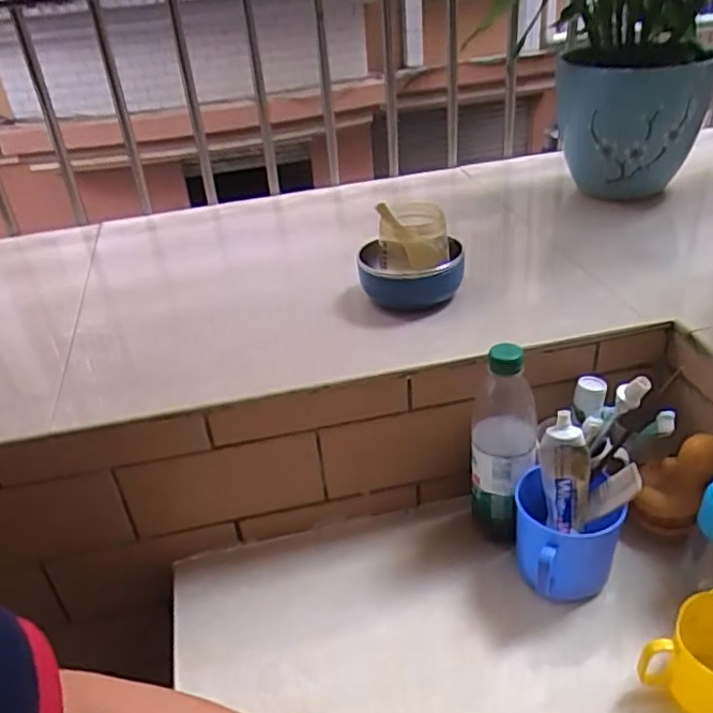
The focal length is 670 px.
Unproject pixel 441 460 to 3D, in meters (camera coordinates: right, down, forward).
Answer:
(0.091, 0.112, 0.714)

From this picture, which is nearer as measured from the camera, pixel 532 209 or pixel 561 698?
pixel 561 698

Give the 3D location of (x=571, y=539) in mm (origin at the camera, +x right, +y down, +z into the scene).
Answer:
(187, 159, 579)

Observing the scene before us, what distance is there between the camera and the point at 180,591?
679 mm

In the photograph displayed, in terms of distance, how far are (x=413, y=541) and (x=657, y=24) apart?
710mm

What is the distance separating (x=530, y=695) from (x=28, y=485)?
0.492m

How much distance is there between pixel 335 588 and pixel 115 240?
0.608 meters

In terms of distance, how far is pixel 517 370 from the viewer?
0.599 m

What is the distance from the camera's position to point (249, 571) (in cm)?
69.0

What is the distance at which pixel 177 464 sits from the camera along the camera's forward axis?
2.138ft

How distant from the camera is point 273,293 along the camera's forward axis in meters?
0.826

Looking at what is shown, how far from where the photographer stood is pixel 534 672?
1.897 ft

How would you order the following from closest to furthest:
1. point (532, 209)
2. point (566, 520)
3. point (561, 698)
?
point (561, 698)
point (566, 520)
point (532, 209)

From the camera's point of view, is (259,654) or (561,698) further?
(259,654)

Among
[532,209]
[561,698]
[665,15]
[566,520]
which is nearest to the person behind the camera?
[561,698]

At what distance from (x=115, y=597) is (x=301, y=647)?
0.211 m

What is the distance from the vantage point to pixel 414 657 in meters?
0.608

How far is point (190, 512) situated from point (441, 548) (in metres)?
0.264

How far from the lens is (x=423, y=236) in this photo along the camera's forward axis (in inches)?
27.65

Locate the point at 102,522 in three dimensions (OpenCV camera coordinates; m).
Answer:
(-0.254, 0.166, 0.668)

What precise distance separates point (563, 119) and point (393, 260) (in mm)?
393

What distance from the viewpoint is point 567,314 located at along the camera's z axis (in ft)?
2.275

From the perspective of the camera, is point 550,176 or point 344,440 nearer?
point 344,440
